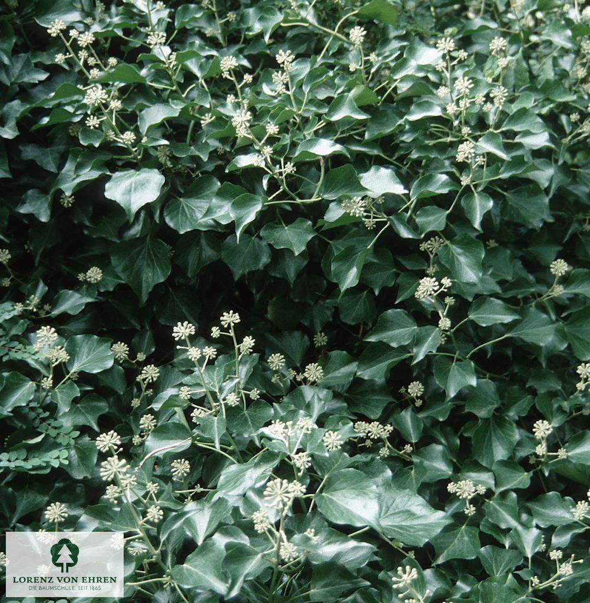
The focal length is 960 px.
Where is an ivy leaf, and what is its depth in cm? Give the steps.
Location: (408, 517)
Opposite edges: (379, 502), (439, 532)
Span in the image = √((439 − 379)² + (532 − 502)²) = 67 px
Real span ≈ 8.0 cm
Distance = focal length × real span / span in the image = 960 × 8.0 / 67 = 114.6 cm
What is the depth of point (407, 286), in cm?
136.3
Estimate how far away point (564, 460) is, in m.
1.349
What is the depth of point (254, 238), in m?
1.371
